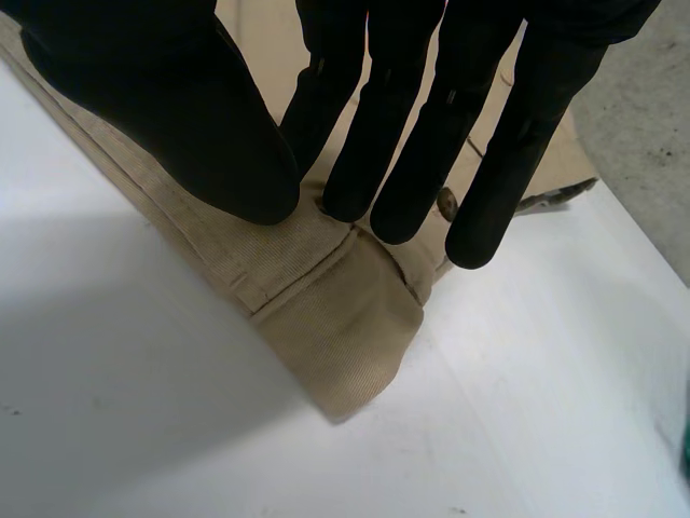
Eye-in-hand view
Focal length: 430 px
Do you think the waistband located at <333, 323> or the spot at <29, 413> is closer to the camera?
The spot at <29, 413> sits closer.

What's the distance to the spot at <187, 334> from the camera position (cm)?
I'd say 12.1 centimeters.

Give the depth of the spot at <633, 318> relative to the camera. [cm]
I'd estimate 33.9 centimeters.

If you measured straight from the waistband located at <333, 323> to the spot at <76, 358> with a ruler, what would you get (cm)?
Roughly 7.4 centimeters.

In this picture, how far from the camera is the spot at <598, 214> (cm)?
I'd say 46.9 centimeters.

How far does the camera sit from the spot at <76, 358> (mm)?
About 103 millimeters from the camera.

